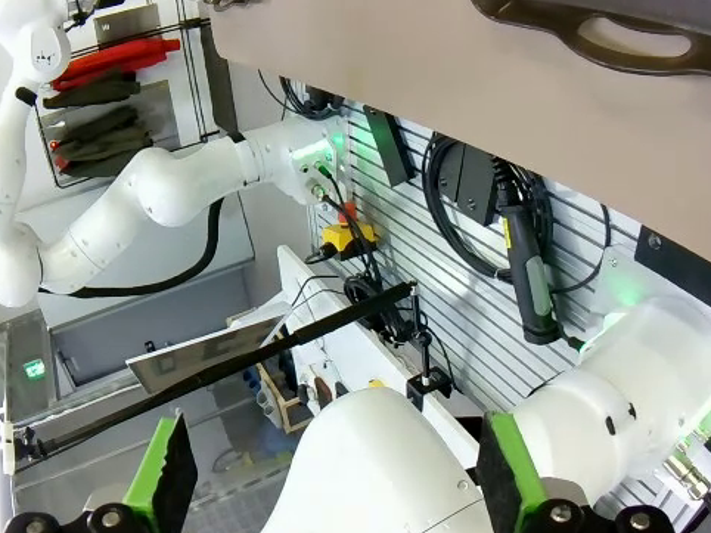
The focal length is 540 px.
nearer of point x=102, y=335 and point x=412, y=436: point x=412, y=436
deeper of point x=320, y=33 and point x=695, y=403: point x=320, y=33
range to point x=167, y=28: 368.5 cm
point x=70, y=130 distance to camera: 383.9 cm
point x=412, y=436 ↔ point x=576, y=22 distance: 31.5 cm
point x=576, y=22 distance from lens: 31.9 cm
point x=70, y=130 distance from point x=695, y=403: 449.5 cm
